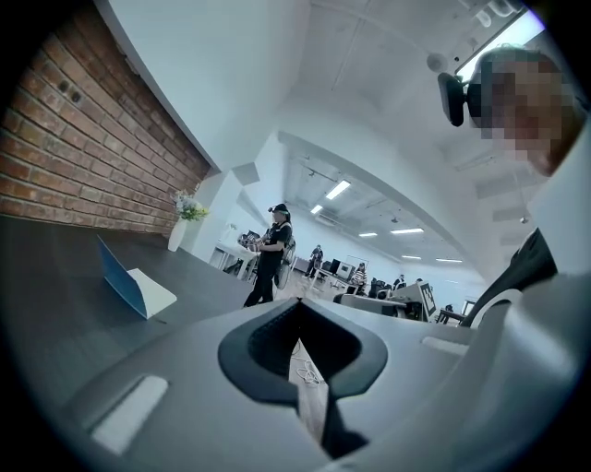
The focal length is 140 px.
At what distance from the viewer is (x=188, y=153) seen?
74.6 cm

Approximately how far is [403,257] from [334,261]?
295.8 cm

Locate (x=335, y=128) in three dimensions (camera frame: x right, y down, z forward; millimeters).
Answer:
(440, -1183, 1327)

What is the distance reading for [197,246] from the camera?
3.454 ft

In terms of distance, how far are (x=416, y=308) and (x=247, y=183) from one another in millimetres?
1626

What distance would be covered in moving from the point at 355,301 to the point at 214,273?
2.654 ft

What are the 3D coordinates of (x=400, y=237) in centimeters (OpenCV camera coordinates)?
(356.3, 15.4, 415.0)

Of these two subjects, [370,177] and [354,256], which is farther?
[354,256]

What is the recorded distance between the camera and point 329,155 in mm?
1357

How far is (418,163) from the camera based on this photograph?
4.773 ft

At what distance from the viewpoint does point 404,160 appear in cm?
141.8

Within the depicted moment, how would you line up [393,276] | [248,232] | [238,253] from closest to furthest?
[238,253] < [248,232] < [393,276]

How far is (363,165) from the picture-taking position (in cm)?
132.9

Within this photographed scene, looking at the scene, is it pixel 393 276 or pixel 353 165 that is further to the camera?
pixel 393 276

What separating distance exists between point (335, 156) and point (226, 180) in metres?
1.104

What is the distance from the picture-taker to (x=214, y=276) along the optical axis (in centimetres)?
69.8

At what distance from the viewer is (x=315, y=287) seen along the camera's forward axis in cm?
466.8

